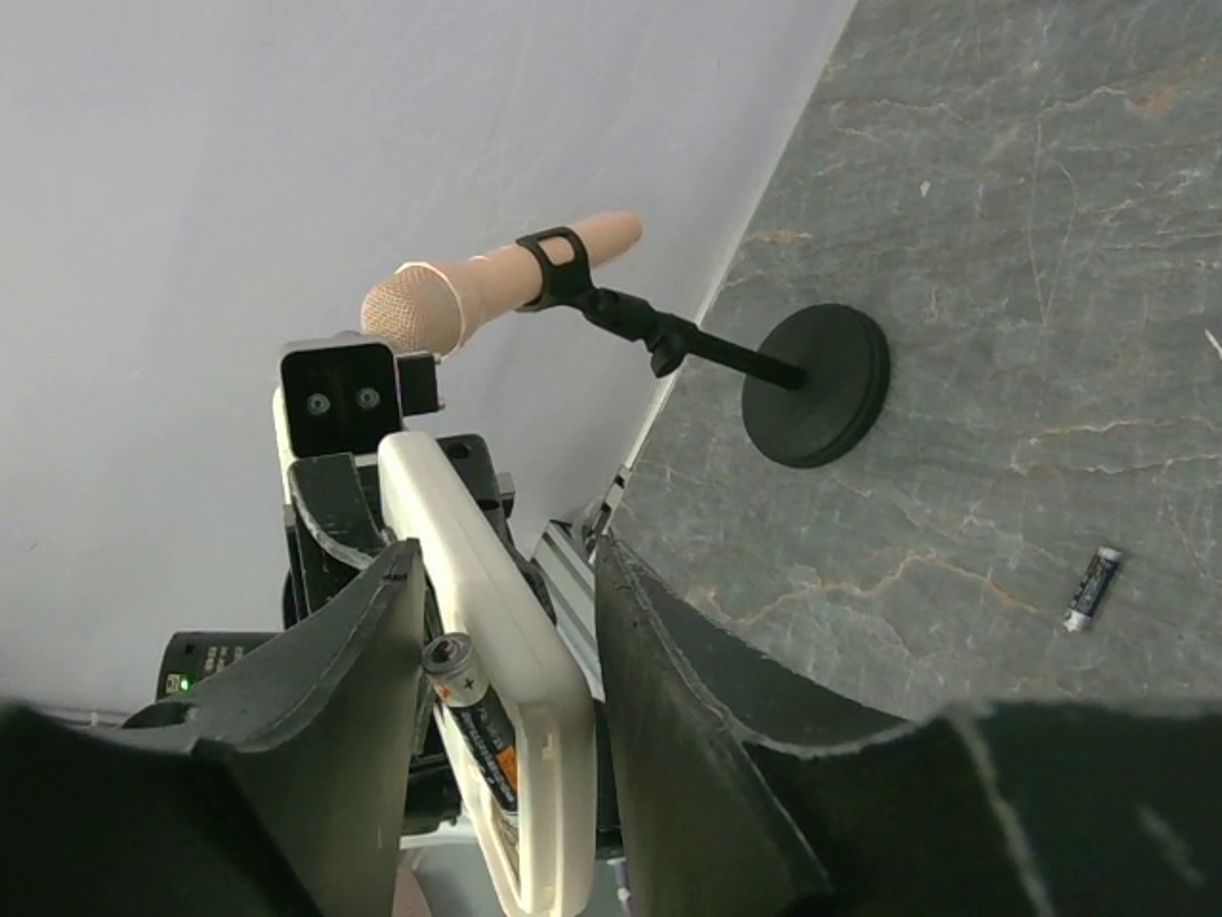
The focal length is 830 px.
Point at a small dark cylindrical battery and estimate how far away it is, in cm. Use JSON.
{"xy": [1106, 558], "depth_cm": 38.5}
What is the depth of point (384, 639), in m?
0.101
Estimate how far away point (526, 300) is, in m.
0.438
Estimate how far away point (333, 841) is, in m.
0.074
